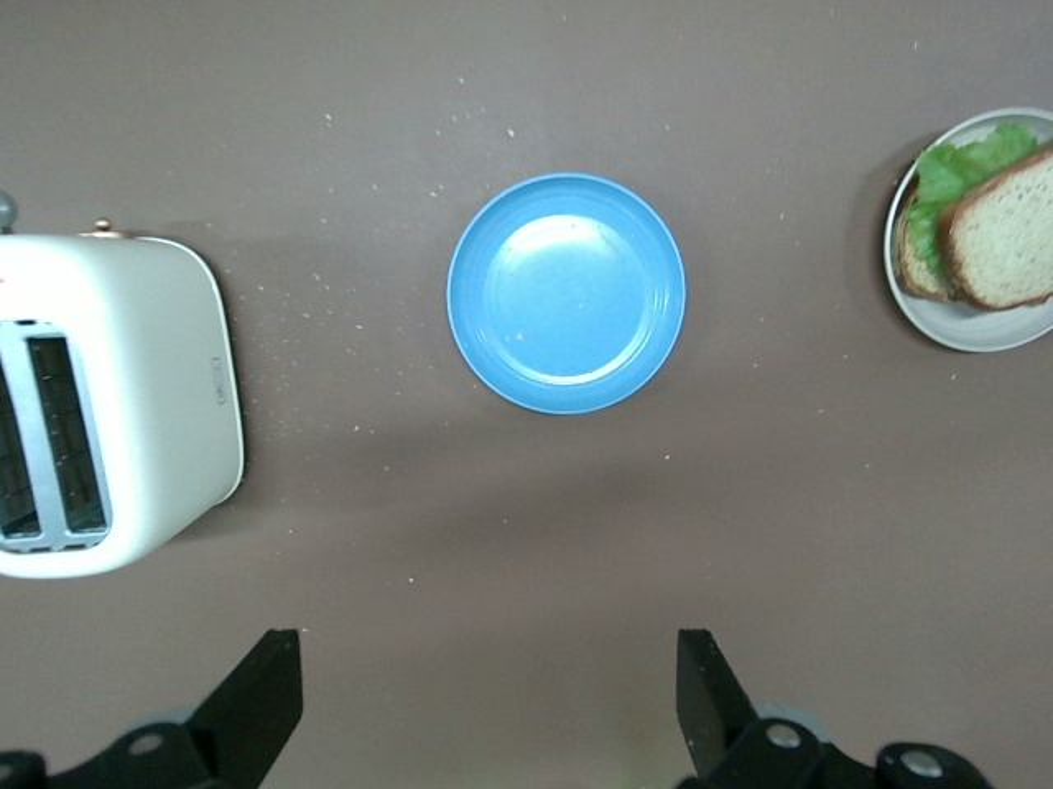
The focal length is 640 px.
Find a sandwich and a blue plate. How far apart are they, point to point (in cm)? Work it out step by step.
Sandwich: at (974, 222), depth ≈ 49.6 cm
Blue plate: at (565, 291), depth ≈ 54.6 cm
Offset in the image plane ≈ 32.3 cm
Depth offset = 54.6 - 49.6 = 5.0 cm
Distance = √(offset in the image plane² + depth offset²) = √(32.3² + 5.0²) = 32.7 cm
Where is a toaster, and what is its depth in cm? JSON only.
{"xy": [122, 444], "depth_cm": 40.0}
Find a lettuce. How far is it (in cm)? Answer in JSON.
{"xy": [948, 168], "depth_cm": 51.4}
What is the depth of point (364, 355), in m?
0.557
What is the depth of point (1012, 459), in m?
0.603
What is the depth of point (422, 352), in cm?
55.8
